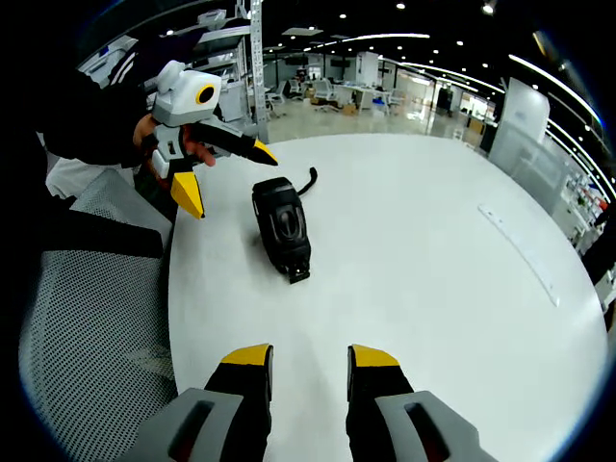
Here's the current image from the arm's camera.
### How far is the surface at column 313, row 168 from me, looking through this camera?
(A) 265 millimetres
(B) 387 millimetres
(B) 387 millimetres

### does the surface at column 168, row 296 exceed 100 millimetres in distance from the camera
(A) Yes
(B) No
(A) Yes

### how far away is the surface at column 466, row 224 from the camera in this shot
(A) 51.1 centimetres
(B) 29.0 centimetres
(B) 29.0 centimetres

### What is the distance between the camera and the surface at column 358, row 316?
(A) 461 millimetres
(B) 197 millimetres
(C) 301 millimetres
(B) 197 millimetres

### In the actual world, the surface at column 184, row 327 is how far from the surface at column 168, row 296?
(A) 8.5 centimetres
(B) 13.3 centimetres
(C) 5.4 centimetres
(C) 5.4 centimetres

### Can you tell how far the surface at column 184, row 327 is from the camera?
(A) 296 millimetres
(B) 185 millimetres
(B) 185 millimetres

